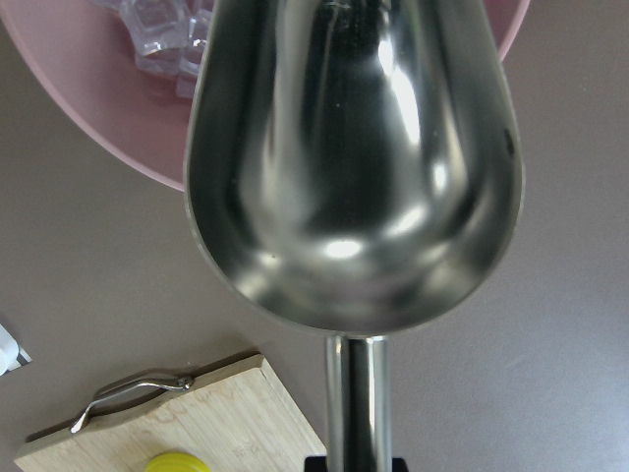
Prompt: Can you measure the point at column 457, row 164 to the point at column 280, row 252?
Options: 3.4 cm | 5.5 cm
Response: 5.5 cm

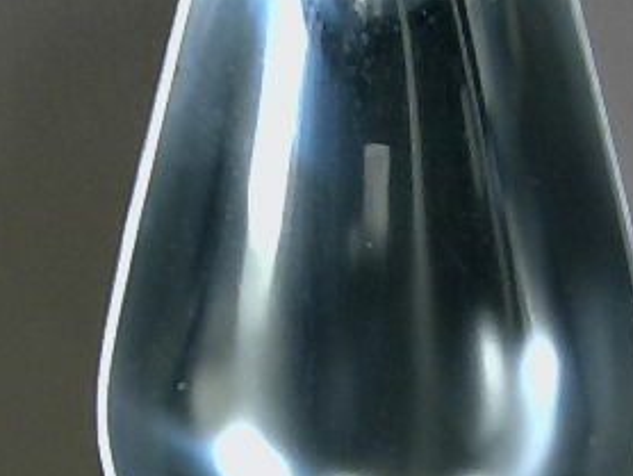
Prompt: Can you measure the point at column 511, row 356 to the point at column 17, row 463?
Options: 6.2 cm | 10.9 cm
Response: 10.9 cm

